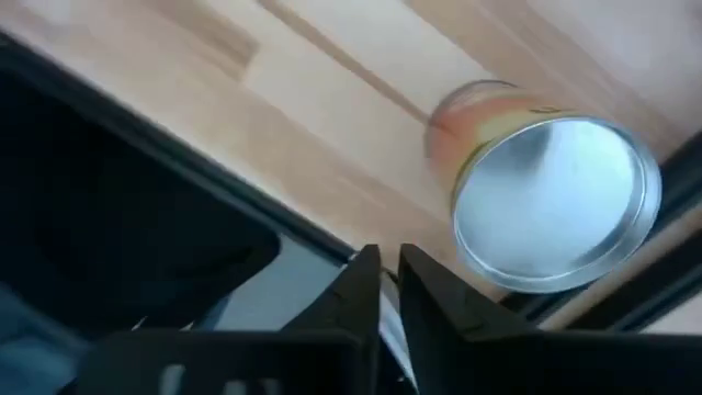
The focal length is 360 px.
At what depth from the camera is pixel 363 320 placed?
62 millimetres

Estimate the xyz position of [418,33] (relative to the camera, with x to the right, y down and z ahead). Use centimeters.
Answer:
(3.5, -8.7, 18.6)

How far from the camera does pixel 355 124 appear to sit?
210 mm

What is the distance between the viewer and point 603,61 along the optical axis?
0.601ft

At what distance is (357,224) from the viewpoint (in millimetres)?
239

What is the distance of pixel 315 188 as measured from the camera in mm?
231

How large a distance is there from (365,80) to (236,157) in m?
0.10

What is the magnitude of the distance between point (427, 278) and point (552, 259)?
0.08m

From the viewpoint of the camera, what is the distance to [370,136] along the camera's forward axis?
0.697ft

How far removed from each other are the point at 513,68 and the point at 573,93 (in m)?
0.04

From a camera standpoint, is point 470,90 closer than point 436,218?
Yes

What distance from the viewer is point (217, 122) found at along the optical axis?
0.715 ft

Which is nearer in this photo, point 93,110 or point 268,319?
point 93,110

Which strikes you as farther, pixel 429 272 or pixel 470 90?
pixel 470 90

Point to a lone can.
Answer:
[540,189]

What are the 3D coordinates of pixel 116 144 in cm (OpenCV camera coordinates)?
(-15.3, -3.6, 22.8)

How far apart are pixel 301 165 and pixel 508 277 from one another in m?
0.14

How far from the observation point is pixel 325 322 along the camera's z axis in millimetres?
60
